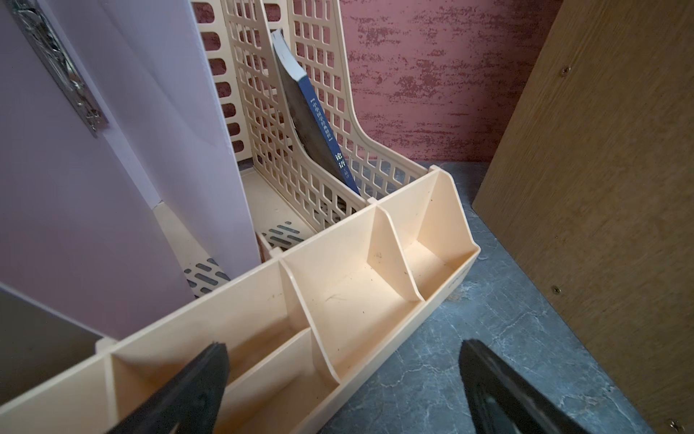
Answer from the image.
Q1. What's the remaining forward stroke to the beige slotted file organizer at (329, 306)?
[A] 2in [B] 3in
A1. B

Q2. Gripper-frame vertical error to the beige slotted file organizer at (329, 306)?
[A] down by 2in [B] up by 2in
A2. A

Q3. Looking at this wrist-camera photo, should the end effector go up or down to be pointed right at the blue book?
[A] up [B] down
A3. A

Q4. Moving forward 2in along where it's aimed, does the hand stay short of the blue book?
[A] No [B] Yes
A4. B

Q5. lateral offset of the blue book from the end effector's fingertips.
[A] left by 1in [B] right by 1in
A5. A

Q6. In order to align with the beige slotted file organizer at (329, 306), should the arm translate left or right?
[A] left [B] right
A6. A

